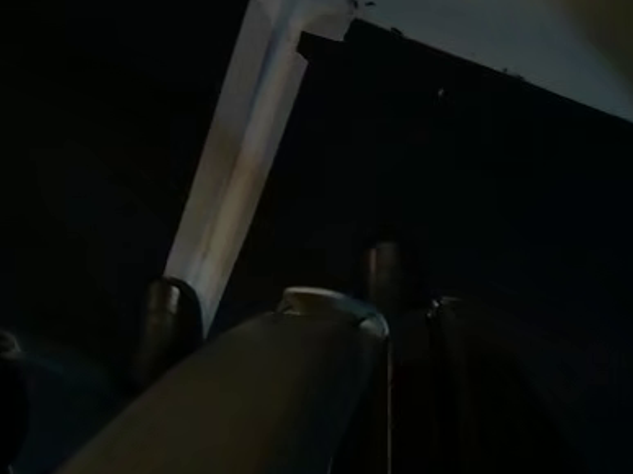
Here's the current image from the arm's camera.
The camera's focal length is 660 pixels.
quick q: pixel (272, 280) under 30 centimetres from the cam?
No.

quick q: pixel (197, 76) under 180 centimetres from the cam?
Yes.

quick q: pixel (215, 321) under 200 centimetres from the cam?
Yes.

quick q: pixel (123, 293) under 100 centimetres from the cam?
Yes.

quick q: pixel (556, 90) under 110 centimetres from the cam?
Yes.

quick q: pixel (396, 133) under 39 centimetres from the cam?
No.

